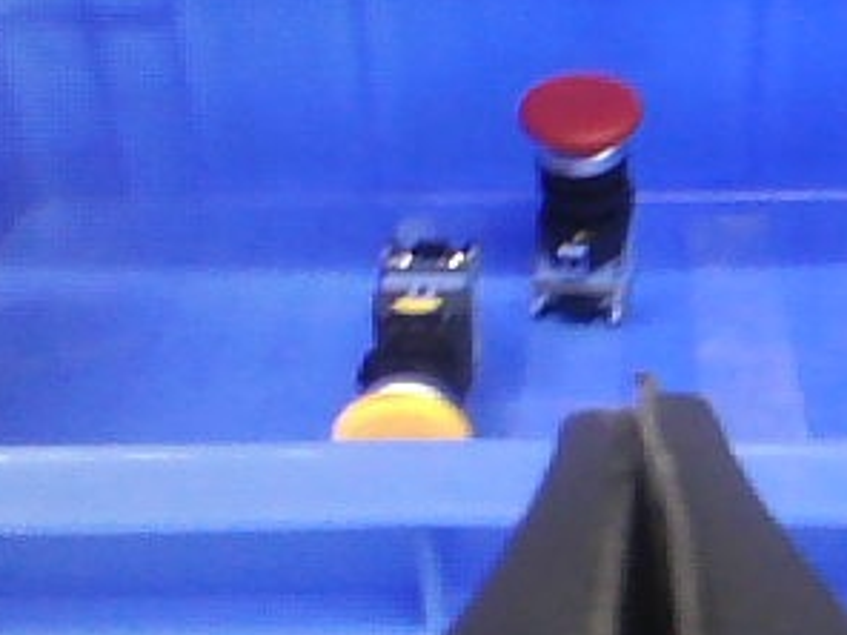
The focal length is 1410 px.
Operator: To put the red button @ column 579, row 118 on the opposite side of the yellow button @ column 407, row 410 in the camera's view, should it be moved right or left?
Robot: Left
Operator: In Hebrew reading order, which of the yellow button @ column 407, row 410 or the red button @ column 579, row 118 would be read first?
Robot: The red button
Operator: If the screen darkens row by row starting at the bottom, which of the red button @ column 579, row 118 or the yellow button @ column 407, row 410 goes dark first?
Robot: The yellow button
